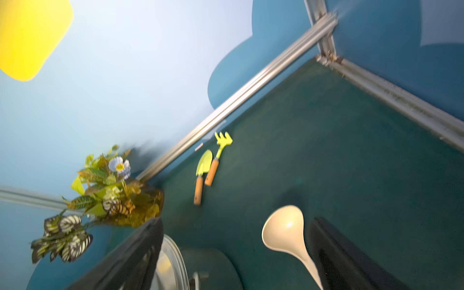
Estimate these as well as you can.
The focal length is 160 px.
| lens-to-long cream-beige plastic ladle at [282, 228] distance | 32.7 centimetres |
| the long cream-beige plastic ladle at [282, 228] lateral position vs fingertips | Right by 10.3 centimetres |
